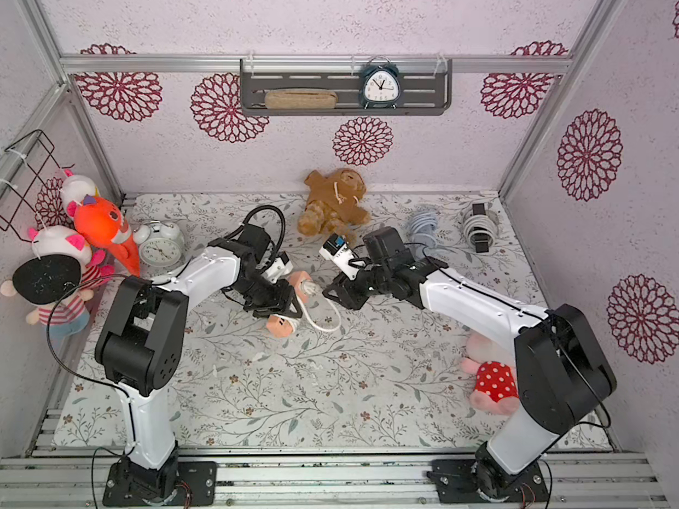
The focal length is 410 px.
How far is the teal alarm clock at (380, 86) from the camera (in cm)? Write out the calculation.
Physical size: about 9.9 cm
Endpoints: (358, 86), (402, 86)
Apparent size = 402 - 358 = 44 px
Distance = focal length * physical size / apparent size = 410 * 9.9 / 44 = 92.2 cm
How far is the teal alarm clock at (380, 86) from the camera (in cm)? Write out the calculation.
Physical size: about 9.6 cm
Endpoints: (380, 64), (380, 107)
Apparent size = 107 - 64 = 43 px
Distance = focal length * physical size / apparent size = 410 * 9.6 / 43 = 91.5 cm
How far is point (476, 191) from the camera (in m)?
1.274
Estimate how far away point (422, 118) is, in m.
1.103
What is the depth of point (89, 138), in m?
1.081
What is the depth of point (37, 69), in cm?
89.8
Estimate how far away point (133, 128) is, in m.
1.101
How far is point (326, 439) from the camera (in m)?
0.809
